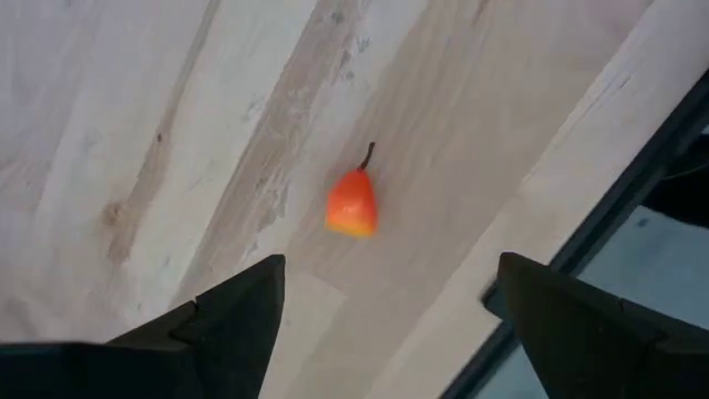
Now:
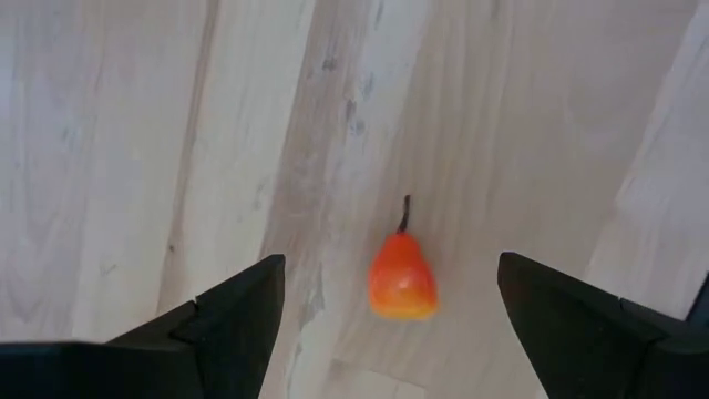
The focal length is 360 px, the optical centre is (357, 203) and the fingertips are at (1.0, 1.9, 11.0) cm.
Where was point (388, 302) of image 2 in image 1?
[336, 221]
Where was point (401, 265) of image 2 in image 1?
[354, 195]
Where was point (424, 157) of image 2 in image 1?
[393, 115]
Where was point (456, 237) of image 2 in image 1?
[401, 185]
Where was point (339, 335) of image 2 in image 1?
[290, 239]
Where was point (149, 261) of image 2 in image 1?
[135, 144]
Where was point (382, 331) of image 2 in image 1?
[326, 242]
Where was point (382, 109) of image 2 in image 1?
[371, 67]
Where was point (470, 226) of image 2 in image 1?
[413, 179]
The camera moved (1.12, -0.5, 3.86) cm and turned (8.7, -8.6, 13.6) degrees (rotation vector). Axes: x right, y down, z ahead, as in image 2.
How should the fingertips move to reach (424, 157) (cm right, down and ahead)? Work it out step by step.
In image 1: (393, 115)
Lens distortion: small
Corrected for the turn = (393, 115) rotated by (-8.7, 8.6, -13.6) degrees = (431, 157)
Parallax in x = 431 - 424 = 7 px, too small to triangulate
Depth ≈ 15.4 cm
Right of the camera = (x - centre x) × depth / focal length = (424 - 357) × 15.4 / 360 = 2.9 cm
Down from the camera = (y - centre y) × depth / focal length = (157 - 203) × 15.4 / 360 = -2.0 cm
From the fingertips = (right, down, depth) - fingertips = (2.9, -2.0, 15.4) - (1.0, 1.9, 11.0) = (1.9, -3.9, 4.4) cm
Between the fingers? no
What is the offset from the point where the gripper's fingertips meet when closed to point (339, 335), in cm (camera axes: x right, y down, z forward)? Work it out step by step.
In image 1: (290, 239)
Lens distortion: small
Corrected for the turn = (290, 239) rotated by (-8.7, 8.6, -13.6) degrees = (360, 303)
Parallax in y = 303 - 335 = -32 px
Pixels from centre = 303 - 203 = 100 px
Depth = (focal length × move down - pixels from centre × move ahead) / parallax = (360 × (-0.5) - 100 × 3.86) / (-32) = (-180 - 386) / (-32) = -566 / (-32) = 17.7 cm
Right of the camera = (x - centre x) × depth / focal length = (339 - 357) × 17.7 / 360 = -0.9 cm
Down from the camera = (y - centre y) × depth / focal length = (335 - 203) × 17.7 / 360 = 6.5 cm
From the fingertips = (right, down, depth) - fingertips = (-0.9, 6.5, 17.7) - (1.0, 1.9, 11.0) = (-1.9, 4.6, 6.7) cm
Between the fingers? no
